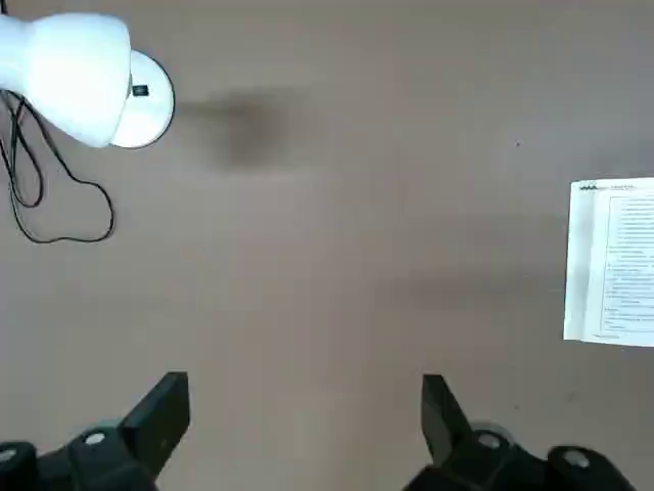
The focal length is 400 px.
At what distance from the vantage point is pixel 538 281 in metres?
0.59

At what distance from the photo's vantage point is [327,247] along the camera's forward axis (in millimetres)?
608

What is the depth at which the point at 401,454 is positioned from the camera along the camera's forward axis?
0.65 metres

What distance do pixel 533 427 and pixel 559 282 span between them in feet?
0.78

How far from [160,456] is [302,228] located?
1.631 feet

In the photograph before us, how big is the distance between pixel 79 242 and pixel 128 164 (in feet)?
0.51

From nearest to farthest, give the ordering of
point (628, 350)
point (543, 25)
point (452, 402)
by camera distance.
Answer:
1. point (452, 402)
2. point (543, 25)
3. point (628, 350)

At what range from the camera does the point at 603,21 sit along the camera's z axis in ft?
1.76

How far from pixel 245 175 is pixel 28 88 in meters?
0.31

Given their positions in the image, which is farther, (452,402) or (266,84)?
(266,84)

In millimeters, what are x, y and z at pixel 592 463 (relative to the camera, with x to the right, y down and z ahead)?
(58, 47, 87)

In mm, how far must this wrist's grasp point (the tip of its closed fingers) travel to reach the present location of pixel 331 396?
523

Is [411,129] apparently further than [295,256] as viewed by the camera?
No

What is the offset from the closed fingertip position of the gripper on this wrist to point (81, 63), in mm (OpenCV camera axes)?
(-186, -197, 152)

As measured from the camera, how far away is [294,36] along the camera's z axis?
566 millimetres

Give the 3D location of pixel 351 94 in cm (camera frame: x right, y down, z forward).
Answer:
(3.2, -22.7, 57.3)

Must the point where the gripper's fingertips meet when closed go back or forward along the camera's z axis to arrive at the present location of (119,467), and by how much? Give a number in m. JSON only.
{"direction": "back", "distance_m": 0.076}

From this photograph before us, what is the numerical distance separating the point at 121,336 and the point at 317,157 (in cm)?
43.6

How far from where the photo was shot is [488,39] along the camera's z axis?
55.0 cm

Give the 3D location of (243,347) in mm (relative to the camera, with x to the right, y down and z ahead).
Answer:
(-138, 156, 641)

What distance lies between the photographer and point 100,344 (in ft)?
2.16

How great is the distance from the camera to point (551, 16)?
1.774ft

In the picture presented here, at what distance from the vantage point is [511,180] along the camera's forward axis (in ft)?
1.89

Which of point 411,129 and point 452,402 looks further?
point 411,129

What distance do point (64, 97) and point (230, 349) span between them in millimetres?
438

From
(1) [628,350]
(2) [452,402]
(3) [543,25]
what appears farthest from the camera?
(1) [628,350]

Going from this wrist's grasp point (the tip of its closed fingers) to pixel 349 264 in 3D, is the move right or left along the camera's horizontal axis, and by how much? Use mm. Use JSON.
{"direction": "right", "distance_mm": 41}
